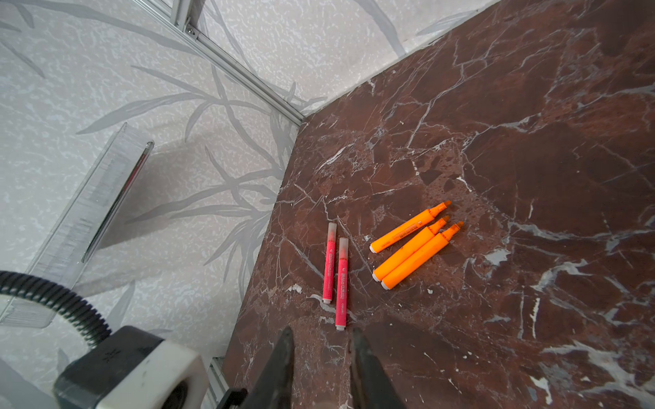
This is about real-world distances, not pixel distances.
distance from the point at x=278, y=153 to the point at x=551, y=147 is roughly 0.656 m
The estimated distance from the point at x=503, y=385 to the point at x=444, y=236 is 0.134 m.
Between the point at x=551, y=147 and the point at x=278, y=153, the more distant from the lens is the point at x=278, y=153.
